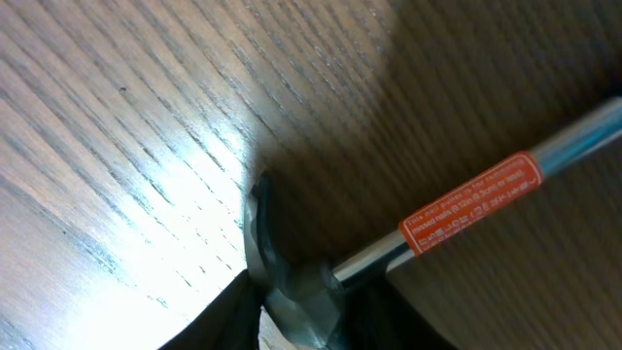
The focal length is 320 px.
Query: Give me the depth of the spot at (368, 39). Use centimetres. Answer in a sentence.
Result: The camera is separated from the spot at (368, 39) by 7.8 centimetres.
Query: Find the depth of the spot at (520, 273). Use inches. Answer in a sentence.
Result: In camera coordinates, the spot at (520, 273) has a depth of 3.8 inches.
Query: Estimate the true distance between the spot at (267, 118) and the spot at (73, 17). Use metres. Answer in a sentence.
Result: A string stretched from the spot at (267, 118) to the spot at (73, 17) would measure 0.054 metres.
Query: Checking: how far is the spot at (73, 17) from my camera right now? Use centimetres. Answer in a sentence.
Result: The distance from the camera to the spot at (73, 17) is 7.7 centimetres.
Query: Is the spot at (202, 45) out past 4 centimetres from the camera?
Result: Yep.
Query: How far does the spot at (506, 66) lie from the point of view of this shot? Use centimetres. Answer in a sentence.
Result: The distance between the lens and the spot at (506, 66) is 8.0 centimetres.
